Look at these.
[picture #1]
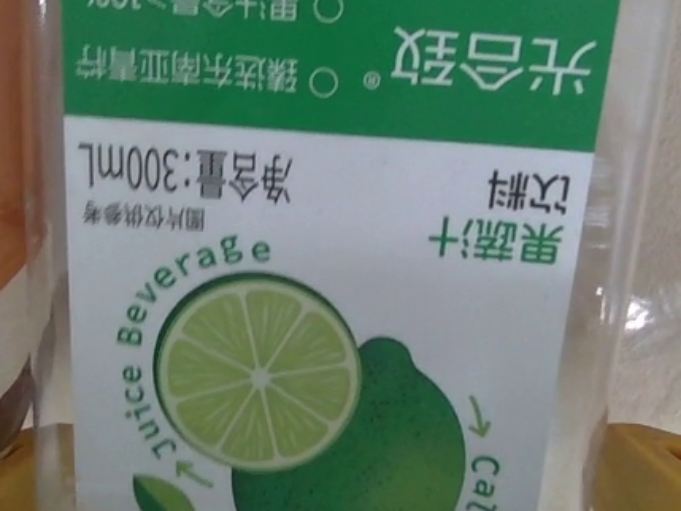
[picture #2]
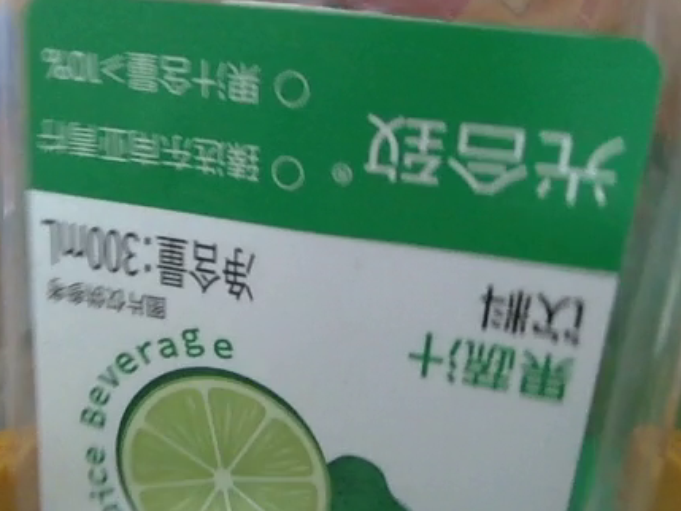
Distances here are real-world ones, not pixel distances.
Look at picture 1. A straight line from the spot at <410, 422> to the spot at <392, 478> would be 0.007 metres long.
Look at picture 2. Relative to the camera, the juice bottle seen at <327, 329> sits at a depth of 0.063 metres.
